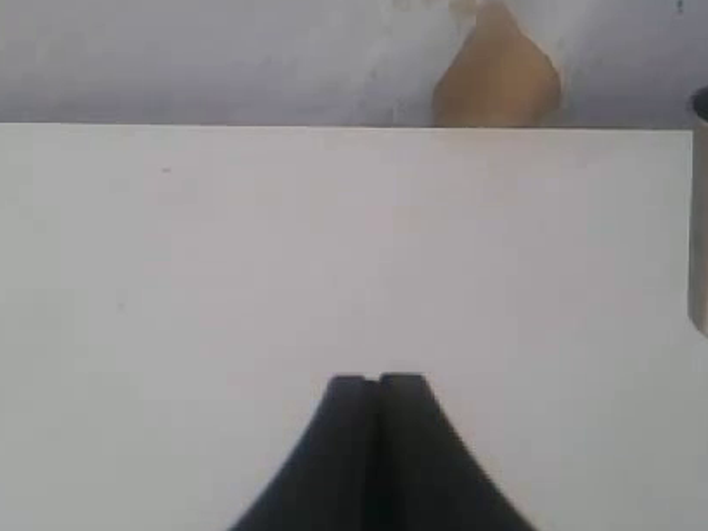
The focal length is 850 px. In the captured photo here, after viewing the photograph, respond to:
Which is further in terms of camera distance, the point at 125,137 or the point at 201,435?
the point at 125,137

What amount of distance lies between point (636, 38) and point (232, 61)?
341 mm

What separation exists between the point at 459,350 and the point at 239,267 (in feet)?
0.495

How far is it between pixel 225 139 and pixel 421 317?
11.71 inches

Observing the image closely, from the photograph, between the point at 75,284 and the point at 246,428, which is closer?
the point at 246,428

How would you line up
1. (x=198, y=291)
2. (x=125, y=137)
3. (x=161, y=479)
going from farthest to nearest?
(x=125, y=137)
(x=198, y=291)
(x=161, y=479)

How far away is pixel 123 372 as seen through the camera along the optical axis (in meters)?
0.433

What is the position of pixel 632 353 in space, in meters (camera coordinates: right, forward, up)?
(0.140, 0.433, -0.044)

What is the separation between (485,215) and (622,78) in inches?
9.36

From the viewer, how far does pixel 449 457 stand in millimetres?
93

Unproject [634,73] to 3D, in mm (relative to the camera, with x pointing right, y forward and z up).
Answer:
(236, 708, 162)

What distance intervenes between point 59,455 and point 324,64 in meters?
0.439

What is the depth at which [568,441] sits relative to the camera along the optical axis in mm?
381

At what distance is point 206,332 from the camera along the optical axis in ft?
1.508

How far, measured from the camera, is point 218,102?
0.752m

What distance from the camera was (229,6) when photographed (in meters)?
0.704

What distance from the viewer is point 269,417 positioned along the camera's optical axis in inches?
15.71

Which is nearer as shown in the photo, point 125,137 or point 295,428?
point 295,428

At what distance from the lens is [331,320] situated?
46.6cm

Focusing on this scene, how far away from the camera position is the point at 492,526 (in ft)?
0.263

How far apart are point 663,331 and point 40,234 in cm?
38.6

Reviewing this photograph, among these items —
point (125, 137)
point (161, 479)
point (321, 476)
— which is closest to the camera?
point (321, 476)

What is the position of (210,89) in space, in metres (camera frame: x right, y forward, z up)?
(-0.127, 0.746, 0.156)
